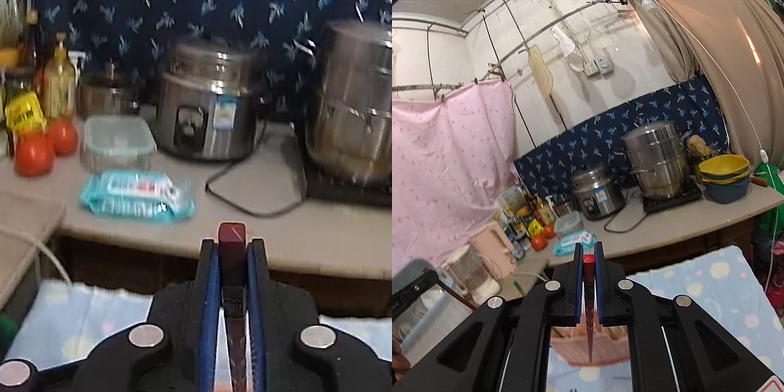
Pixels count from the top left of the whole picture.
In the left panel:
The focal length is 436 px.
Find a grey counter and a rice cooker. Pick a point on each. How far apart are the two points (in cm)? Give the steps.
Grey counter: pixel (303, 231), depth: about 80.0 cm
Rice cooker: pixel (207, 118), depth: about 94.2 cm
Offset in the image plane: about 28.7 cm
Depth offset = 94.2 - 80.0 = 14.2 cm
Straight-line distance = sqrt(offset in the image plane^2 + depth offset^2) = sqrt(28.7^2 + 14.2^2) = 32.0 cm
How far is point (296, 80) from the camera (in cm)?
122.3
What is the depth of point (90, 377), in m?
0.06
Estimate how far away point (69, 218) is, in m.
0.72
